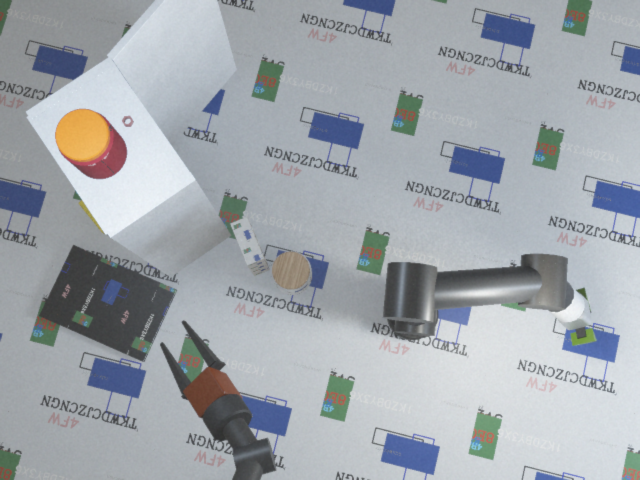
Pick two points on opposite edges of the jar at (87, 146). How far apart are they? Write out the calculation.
Real span: about 8.1 cm
Endpoints: (71, 163), (110, 124)
Span in the image = sqrt((110 - 71)^2 + (163 - 124)^2) = 55 px
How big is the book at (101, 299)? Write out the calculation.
Real span: about 24.8 cm
Endpoints: (56, 280), (160, 325)
Span in the image = sqrt((160 - 56)^2 + (325 - 280)^2) = 113 px
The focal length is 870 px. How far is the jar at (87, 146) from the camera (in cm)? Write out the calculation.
Depth = focal length * real span / span in the image = 870 * 8.1 / 55 = 128.1 cm
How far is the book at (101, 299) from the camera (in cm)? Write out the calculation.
Depth = focal length * real span / span in the image = 870 * 24.8 / 113 = 190.9 cm
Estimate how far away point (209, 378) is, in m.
1.463
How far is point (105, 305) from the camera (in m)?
1.885
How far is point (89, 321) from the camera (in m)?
1.880
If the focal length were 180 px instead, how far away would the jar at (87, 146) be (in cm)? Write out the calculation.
Depth = focal length * real span / span in the image = 180 * 8.1 / 55 = 26.5 cm
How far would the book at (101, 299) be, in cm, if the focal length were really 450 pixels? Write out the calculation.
Depth = focal length * real span / span in the image = 450 * 24.8 / 113 = 98.8 cm
